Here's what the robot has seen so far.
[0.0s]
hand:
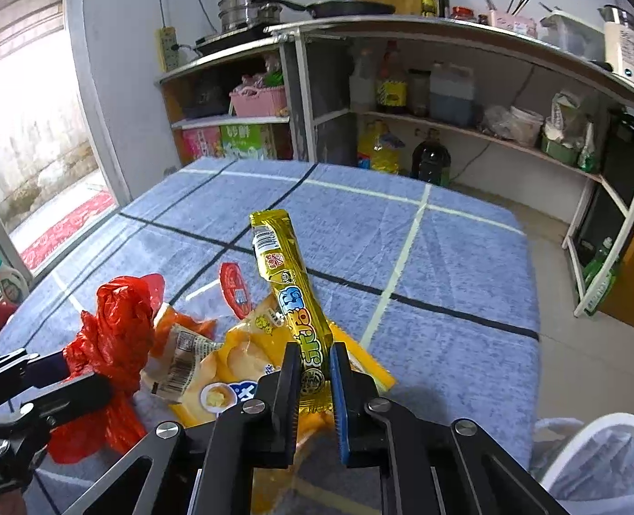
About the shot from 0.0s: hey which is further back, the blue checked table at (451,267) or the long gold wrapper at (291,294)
the blue checked table
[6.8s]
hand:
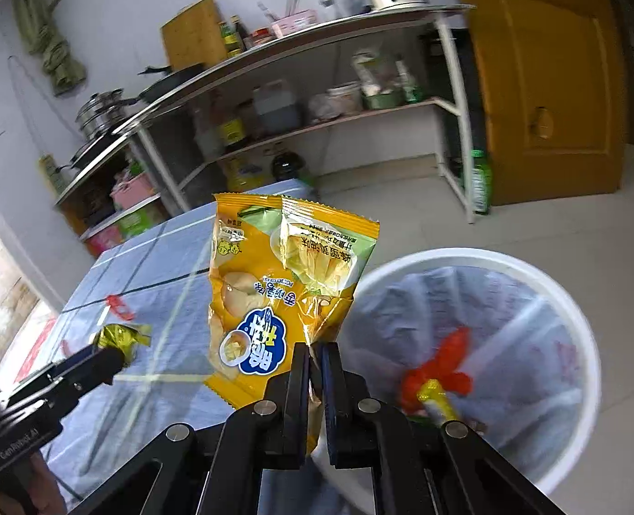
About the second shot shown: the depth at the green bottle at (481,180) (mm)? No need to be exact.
808 mm
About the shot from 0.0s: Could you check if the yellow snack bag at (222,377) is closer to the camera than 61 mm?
nope
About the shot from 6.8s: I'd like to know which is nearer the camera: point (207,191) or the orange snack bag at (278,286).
the orange snack bag at (278,286)
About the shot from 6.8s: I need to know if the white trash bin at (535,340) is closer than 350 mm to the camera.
yep
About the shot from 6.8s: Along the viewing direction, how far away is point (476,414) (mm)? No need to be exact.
253 mm
